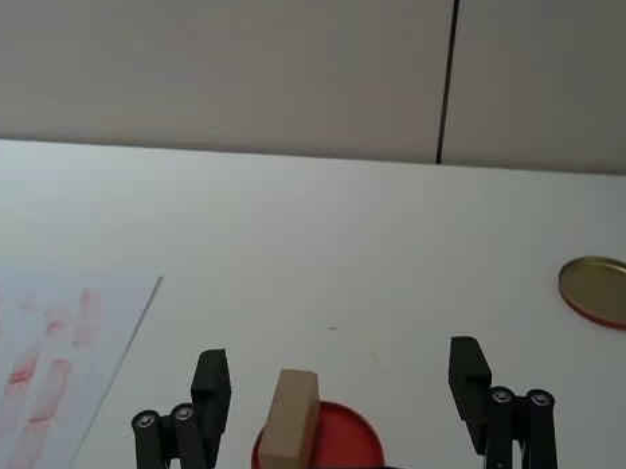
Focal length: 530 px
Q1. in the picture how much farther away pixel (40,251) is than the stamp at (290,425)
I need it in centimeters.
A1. around 16.4 centimeters

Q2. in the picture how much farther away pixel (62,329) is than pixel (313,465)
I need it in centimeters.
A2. around 7.9 centimeters

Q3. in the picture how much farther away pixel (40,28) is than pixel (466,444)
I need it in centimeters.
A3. around 19.9 centimeters

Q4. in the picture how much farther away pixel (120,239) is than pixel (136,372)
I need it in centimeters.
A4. around 9.2 centimeters

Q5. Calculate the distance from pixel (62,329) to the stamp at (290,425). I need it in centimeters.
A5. around 18.5 centimeters

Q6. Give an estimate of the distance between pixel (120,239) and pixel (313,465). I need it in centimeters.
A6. around 23.2 centimeters

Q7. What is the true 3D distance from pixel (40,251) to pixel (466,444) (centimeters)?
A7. around 32.3 centimeters

